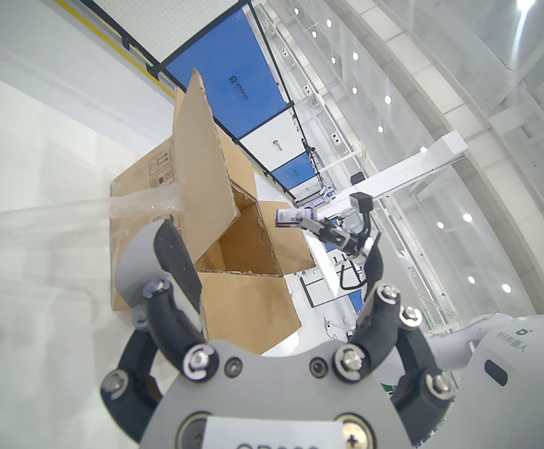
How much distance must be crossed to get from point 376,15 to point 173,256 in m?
7.243

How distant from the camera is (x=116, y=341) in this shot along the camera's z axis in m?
0.271

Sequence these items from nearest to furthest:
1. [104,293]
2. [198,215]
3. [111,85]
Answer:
[198,215]
[104,293]
[111,85]

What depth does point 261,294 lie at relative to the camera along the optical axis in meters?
0.361

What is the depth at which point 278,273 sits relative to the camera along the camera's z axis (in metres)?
0.521

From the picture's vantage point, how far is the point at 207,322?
225mm

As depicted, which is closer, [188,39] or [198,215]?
[198,215]

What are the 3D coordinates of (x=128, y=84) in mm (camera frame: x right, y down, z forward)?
(-1178, -1108, 1523)

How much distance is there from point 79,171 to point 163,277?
0.396 m

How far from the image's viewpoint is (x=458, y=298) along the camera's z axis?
17.728 feet

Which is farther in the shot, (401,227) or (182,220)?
(401,227)

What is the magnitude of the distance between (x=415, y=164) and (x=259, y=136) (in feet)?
13.222

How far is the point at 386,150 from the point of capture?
239.04 inches

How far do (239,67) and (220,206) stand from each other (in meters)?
2.665

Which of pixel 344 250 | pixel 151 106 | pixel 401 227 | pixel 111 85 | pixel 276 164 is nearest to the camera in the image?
pixel 344 250

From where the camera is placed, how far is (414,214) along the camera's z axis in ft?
20.423

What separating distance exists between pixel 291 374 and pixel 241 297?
26.1cm

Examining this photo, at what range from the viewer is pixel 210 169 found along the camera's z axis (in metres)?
0.223

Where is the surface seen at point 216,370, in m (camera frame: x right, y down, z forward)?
(-0.018, 0.044, 0.059)

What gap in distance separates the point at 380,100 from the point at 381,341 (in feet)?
23.053

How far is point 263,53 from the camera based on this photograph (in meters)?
2.184

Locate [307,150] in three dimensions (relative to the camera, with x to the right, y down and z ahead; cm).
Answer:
(62.3, -150.2, 411.9)

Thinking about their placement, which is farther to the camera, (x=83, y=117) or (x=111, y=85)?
(x=111, y=85)
